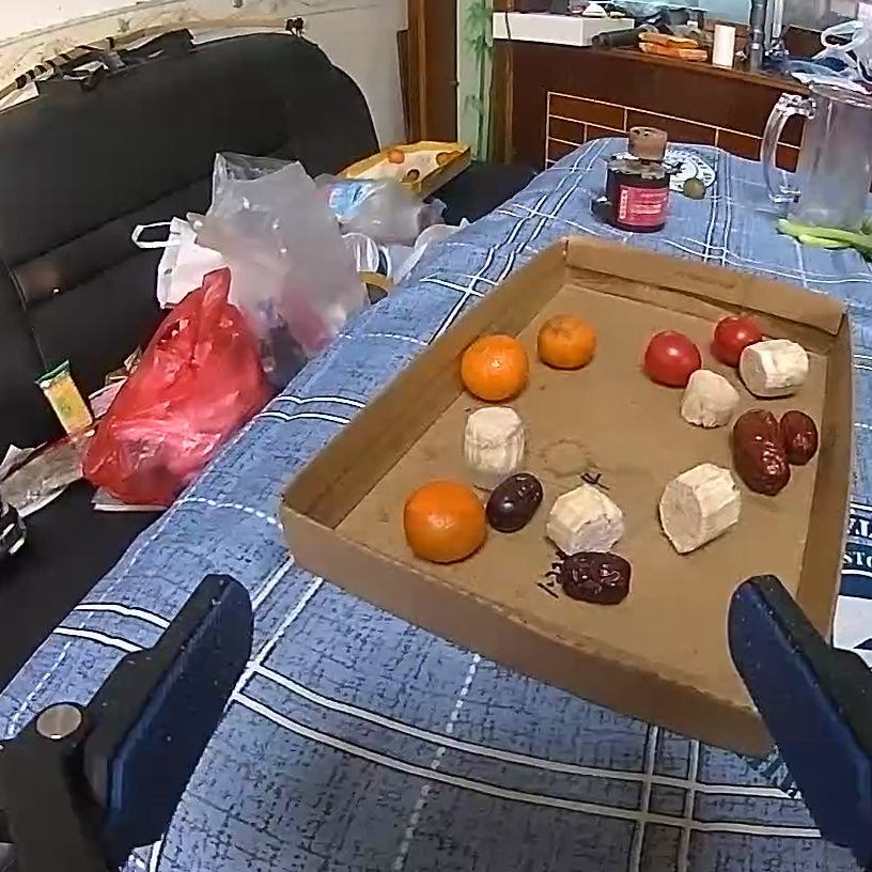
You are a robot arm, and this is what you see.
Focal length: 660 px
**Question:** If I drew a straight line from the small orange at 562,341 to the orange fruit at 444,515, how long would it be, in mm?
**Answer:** roughly 147 millimetres

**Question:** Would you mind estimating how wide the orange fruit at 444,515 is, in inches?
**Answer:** roughly 1.3 inches

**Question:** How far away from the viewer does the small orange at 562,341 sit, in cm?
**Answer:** roughly 36.2 centimetres

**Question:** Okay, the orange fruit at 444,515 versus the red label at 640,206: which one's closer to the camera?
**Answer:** the orange fruit

